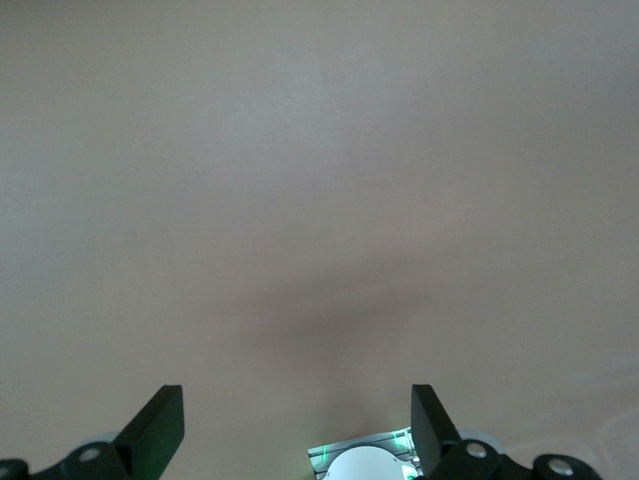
- Not the pixel distance, the real one: how far is the point at (380, 170) from the point at (279, 201) (inches)? No need to be exact. Format: JSON
- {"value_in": 7}
- Depth reading at the point at (544, 427) (inches)? No need to be exact. Format: JSON
- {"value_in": 27}
- So how far away from us is the point at (88, 102) in this picture (inches)? No need to be exact. Format: JSON
- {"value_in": 23}
- Camera-to-point at (137, 377) range (inches)? No need to be exact. Format: JSON
- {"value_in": 26}
- How far is the point at (279, 201) from where the picture was taken (inches)? No need to be exact. Format: JSON
- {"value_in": 24}
- depth from camera for the point at (380, 170)
[inches] No need to be exact. Format: JSON
- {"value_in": 24}
